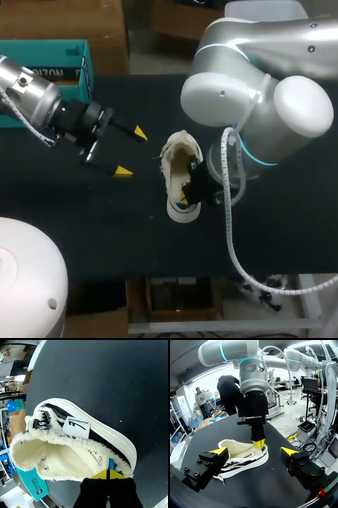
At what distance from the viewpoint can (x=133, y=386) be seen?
0.107 m

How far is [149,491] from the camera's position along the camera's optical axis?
99 mm

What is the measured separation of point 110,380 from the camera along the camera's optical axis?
129 millimetres

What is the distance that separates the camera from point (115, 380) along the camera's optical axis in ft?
0.404

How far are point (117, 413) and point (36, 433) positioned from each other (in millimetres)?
112

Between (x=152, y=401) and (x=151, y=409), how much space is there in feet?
0.037

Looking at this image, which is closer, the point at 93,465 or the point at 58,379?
the point at 93,465

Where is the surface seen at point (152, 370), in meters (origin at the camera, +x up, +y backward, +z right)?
(0.083, -0.084, 0.090)

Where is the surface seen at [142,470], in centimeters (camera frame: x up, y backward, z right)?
(-7.6, -10.8, 9.3)

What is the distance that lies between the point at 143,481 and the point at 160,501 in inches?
3.28

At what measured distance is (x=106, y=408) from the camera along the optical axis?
0.139 m

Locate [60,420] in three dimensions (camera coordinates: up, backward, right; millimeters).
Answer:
(6, -136, -36)

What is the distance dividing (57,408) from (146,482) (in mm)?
214

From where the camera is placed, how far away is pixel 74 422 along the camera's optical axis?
0.392 feet

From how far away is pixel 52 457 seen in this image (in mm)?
138

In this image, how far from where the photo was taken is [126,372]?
110mm

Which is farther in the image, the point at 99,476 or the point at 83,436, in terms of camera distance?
the point at 83,436

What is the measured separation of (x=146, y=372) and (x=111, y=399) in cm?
7.3

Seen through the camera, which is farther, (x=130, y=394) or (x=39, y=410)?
(x=39, y=410)

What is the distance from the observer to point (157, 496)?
86 millimetres

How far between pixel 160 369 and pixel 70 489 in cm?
41.0
